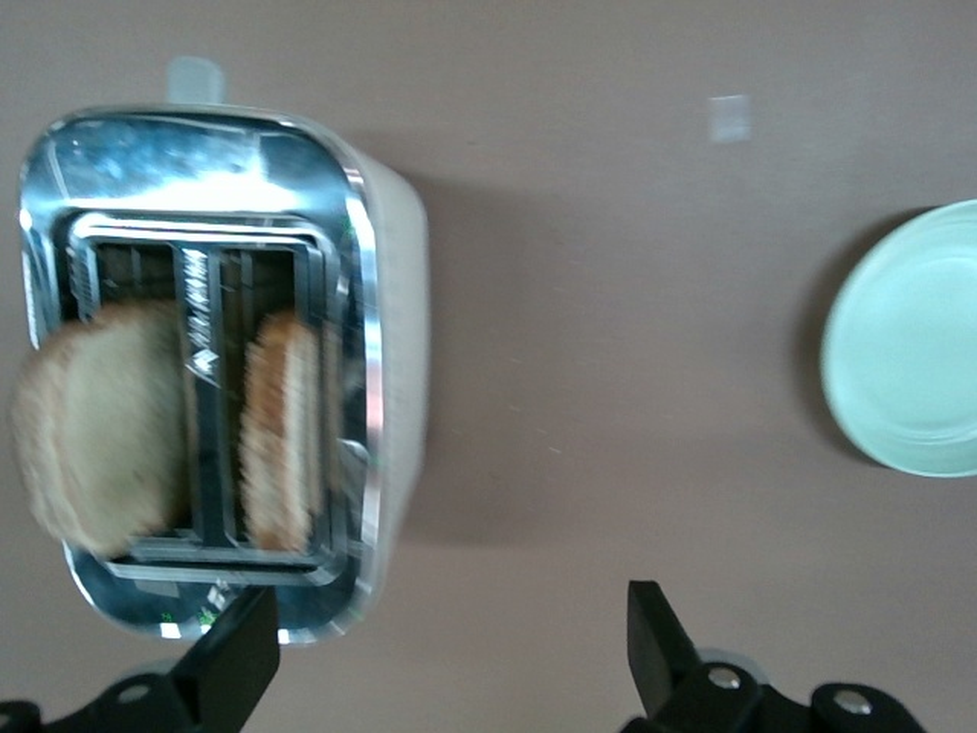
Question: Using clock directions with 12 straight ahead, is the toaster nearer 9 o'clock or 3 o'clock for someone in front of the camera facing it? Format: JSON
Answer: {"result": "3 o'clock"}

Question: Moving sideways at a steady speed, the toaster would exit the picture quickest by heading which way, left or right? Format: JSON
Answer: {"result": "left"}

